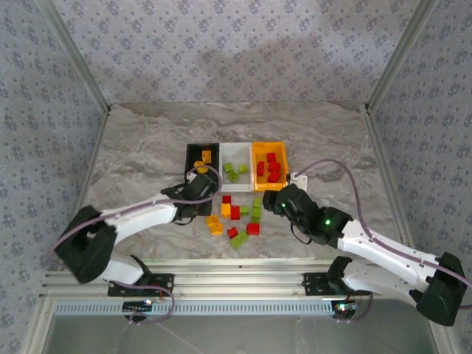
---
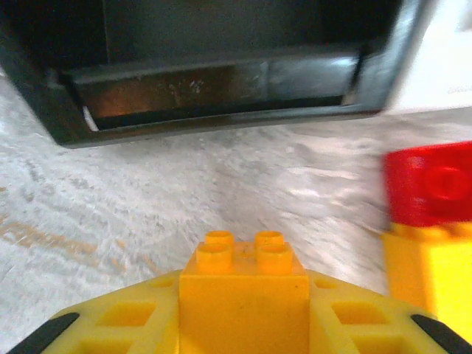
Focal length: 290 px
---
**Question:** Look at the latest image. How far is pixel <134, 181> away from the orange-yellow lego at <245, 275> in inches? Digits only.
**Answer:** 3

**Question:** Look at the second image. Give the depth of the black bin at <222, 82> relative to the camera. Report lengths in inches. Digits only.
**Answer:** 4

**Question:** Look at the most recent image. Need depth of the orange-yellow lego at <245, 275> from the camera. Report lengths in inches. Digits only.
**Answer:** 3

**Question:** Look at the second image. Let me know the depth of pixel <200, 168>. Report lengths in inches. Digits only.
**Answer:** 5

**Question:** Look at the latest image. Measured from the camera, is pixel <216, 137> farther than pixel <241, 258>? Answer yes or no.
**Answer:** yes

